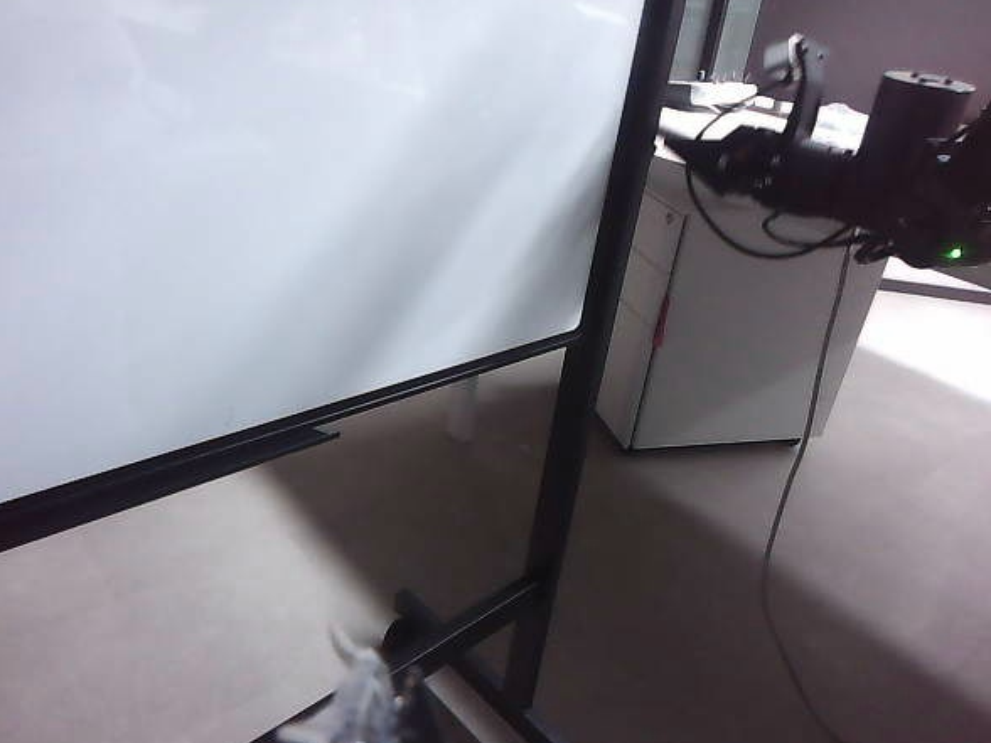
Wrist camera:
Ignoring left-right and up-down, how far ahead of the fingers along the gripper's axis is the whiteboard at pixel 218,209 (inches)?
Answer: That'd be 14.7 in.
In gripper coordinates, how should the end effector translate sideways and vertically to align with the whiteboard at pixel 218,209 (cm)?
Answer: You'd move 13.8 cm to the left and 4.3 cm down.
